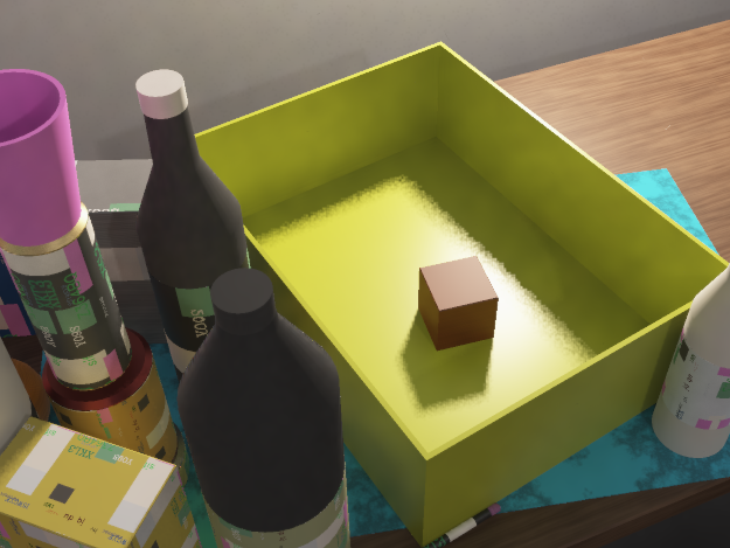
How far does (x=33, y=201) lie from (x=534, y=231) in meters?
0.546

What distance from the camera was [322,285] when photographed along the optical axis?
2.833 feet

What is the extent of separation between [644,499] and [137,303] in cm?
44.4

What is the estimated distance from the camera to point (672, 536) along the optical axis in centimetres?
150.6

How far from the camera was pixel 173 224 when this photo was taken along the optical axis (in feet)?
2.062

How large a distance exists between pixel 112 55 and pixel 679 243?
0.678 meters

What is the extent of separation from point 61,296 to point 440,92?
54.6 centimetres

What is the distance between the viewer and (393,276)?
87.0 centimetres

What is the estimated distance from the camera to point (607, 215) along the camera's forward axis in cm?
81.1

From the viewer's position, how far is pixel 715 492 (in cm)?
72.5

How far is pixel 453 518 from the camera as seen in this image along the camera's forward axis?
677 millimetres

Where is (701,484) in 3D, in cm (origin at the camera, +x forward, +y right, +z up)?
(71.3, 26.3, -16.5)

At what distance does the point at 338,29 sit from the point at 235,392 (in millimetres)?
797

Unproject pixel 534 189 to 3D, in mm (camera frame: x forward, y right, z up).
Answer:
(894, 166, 82)

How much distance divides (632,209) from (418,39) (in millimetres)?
536

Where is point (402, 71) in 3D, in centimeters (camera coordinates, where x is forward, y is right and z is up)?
(92.8, 3.8, 20.6)

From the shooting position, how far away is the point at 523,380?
0.782 m

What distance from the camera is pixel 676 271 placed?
0.761 metres
